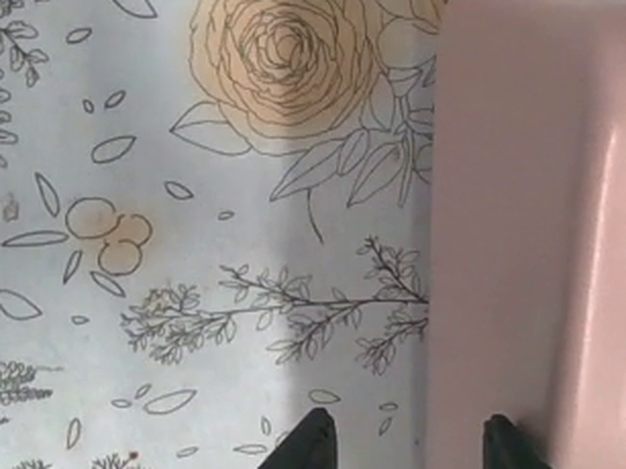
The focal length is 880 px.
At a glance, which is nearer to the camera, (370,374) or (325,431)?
(325,431)

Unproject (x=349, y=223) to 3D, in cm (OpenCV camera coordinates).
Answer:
(0.9, -0.2, 19.6)

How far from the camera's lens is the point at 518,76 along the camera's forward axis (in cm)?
13.6

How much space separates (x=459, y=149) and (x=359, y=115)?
1.27 inches

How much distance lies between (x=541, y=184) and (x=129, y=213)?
0.086 meters

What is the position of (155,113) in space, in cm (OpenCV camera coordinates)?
(-2.9, -2.3, 17.5)

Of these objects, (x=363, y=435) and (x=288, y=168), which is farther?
(x=363, y=435)

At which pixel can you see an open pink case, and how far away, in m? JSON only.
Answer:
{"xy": [555, 186], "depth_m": 0.126}

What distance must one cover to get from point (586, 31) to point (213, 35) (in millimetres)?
79

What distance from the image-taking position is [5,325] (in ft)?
0.590

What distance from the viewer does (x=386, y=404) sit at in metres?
0.215

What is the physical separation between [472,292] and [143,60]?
0.245 ft

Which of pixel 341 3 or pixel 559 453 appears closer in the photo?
pixel 559 453

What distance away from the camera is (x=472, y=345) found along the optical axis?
0.532ft

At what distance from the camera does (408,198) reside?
0.198 meters

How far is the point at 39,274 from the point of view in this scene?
178 mm

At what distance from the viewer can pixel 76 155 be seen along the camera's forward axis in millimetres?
174

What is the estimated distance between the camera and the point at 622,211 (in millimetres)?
118
